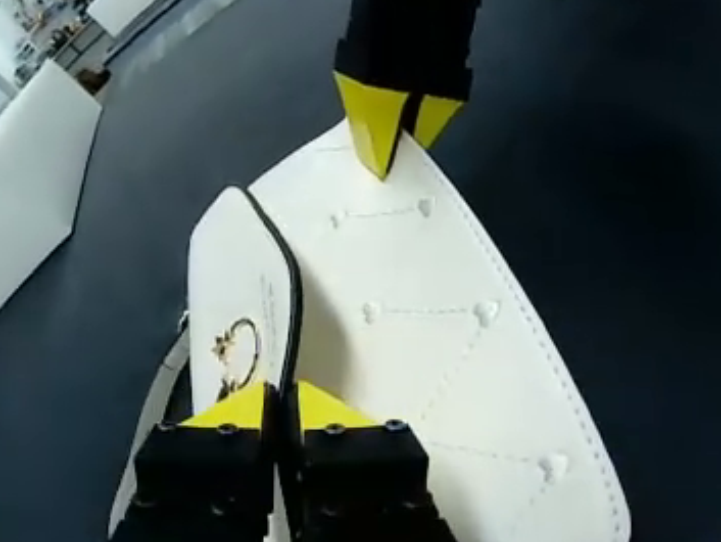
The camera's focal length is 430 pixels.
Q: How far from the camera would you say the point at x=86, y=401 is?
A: Roughly 27.1 centimetres.
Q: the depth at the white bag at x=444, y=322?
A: 13.6 centimetres, roughly.
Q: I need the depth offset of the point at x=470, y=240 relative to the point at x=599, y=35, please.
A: Close to -8.3 centimetres.
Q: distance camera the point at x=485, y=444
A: That's 11.0 centimetres.
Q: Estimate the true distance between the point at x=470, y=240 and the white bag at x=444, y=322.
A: 2.9 centimetres
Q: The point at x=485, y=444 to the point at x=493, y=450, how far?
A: My estimate is 0.3 centimetres.
